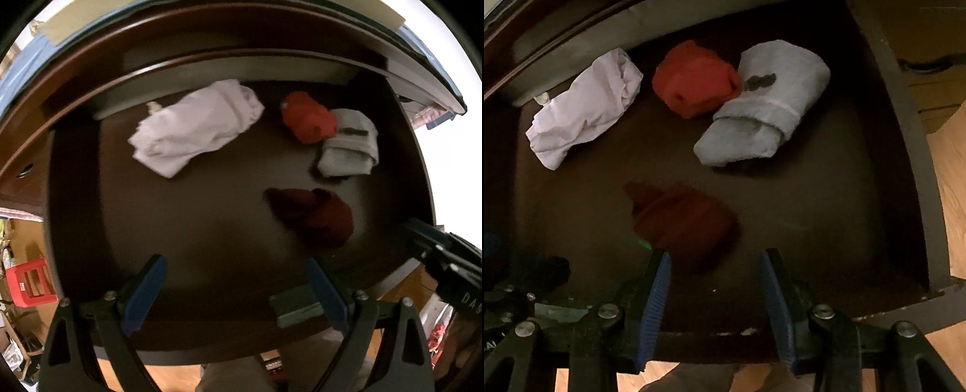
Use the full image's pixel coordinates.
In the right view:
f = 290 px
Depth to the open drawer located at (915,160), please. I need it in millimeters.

106 millimeters

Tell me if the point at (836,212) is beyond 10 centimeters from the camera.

Yep

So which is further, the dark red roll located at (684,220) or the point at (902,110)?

The dark red roll located at (684,220)

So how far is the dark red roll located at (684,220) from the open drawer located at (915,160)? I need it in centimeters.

13.7 centimeters

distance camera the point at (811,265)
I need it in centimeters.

18.1 centimeters

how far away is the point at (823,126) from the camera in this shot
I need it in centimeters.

19.1 centimeters

